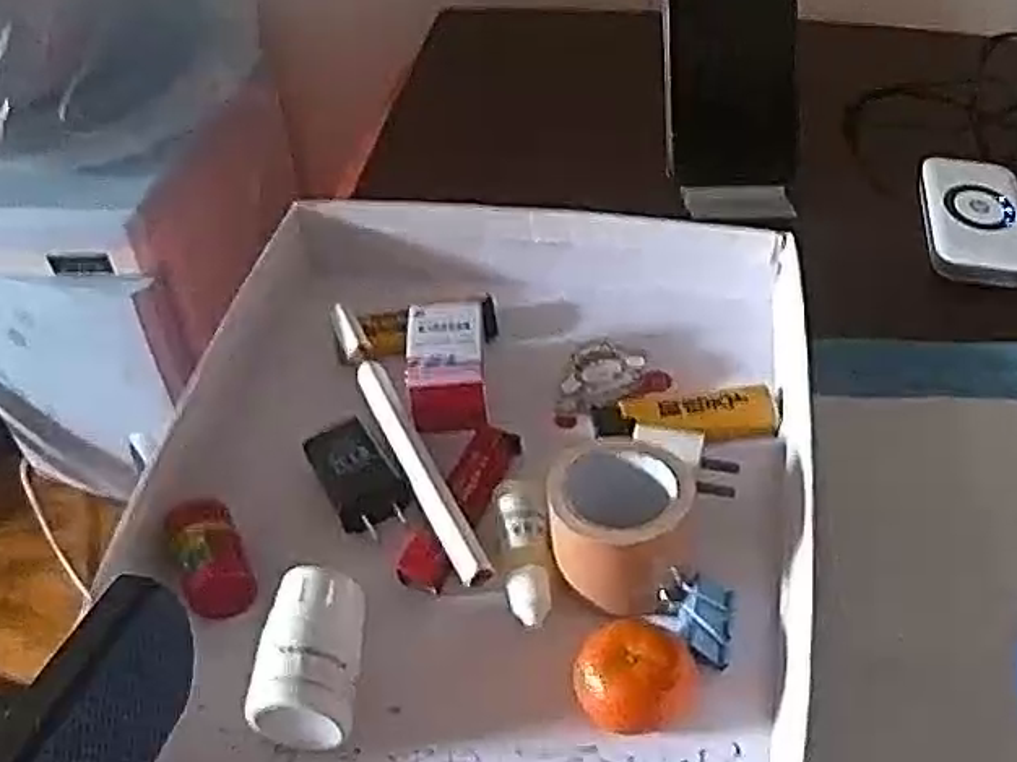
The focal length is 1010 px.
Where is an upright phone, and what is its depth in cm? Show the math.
Location: (727, 44)
Edges: (663, 61), (798, 59)
Apparent size = √((798 − 663)² + (61 − 59)²) = 135 px
Physical size ≈ 7.4 cm
Distance = focal length × physical size / apparent size = 1010 × 7.4 / 135 = 55.4 cm
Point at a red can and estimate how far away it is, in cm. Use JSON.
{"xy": [212, 559], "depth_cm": 34.8}
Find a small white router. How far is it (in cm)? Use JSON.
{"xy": [978, 218], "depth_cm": 51.7}
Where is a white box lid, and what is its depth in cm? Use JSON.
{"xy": [788, 402], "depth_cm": 41.9}
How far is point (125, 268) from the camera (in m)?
0.651
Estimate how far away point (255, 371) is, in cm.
44.7
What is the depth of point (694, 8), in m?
0.515
